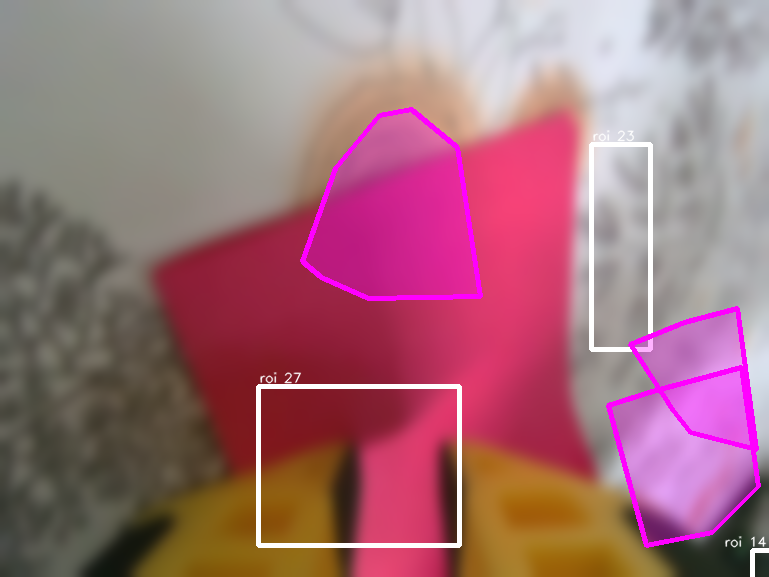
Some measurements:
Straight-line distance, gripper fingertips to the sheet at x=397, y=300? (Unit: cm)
3.2 cm
